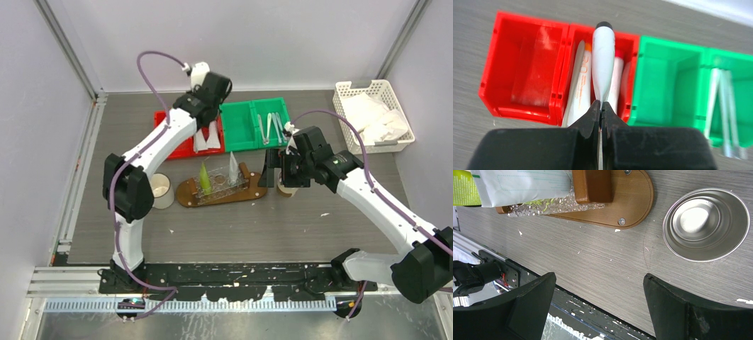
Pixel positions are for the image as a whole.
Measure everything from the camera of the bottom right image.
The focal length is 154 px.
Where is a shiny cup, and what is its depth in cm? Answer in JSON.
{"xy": [706, 225], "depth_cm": 22.5}
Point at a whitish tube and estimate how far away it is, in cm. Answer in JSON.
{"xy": [523, 184], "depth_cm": 14.8}
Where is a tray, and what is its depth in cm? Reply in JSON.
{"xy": [616, 201], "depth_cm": 25.0}
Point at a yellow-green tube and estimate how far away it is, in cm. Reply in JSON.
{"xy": [463, 187], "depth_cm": 18.6}
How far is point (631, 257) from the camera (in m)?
0.295
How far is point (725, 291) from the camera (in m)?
0.242
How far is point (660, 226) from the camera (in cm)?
25.6
